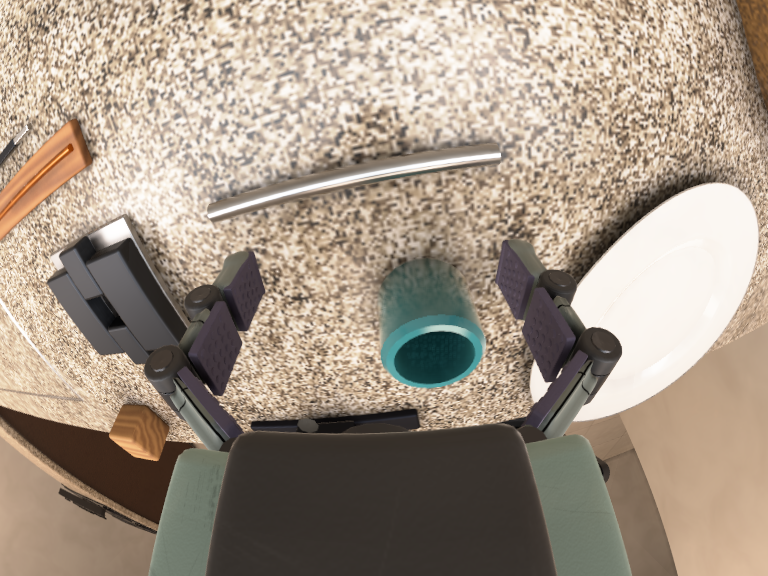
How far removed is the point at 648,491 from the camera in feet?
8.329

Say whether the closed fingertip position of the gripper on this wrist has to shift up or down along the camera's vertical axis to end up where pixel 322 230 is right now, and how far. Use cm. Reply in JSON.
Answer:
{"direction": "up", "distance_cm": 2.3}

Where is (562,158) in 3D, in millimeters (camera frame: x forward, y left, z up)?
(157, -102, 74)

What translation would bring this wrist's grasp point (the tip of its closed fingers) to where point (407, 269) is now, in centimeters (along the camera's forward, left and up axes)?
(4.9, -1.6, 0.0)

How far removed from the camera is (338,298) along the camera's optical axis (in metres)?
0.215

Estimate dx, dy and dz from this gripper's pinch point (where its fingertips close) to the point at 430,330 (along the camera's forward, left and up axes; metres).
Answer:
(0.015, -0.025, -0.031)

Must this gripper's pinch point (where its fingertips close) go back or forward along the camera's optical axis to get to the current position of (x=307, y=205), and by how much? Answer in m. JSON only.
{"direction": "forward", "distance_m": 0.035}

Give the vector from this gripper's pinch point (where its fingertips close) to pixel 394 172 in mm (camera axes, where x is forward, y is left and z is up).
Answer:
(13, -7, 46)

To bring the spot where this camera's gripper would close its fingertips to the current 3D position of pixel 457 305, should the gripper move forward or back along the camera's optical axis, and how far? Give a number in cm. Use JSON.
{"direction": "forward", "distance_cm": 2.3}

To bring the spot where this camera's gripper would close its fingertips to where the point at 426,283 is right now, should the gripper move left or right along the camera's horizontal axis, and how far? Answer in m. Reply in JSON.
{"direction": "right", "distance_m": 0.025}

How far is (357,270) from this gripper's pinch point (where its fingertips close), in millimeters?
64

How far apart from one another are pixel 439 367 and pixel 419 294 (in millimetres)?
52

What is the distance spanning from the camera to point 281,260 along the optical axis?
195 millimetres

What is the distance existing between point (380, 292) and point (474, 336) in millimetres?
66

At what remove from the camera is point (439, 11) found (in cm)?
11.3

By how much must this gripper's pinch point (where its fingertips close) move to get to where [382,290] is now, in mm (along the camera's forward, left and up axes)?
(57, -1, -12)

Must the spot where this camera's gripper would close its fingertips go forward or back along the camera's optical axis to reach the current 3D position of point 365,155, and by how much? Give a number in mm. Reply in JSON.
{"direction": "forward", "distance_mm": 19}

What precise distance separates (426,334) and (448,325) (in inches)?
2.54

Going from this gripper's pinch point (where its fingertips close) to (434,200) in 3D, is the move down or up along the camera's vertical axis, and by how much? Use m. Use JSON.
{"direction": "up", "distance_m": 0.038}

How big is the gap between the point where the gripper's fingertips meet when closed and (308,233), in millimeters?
65
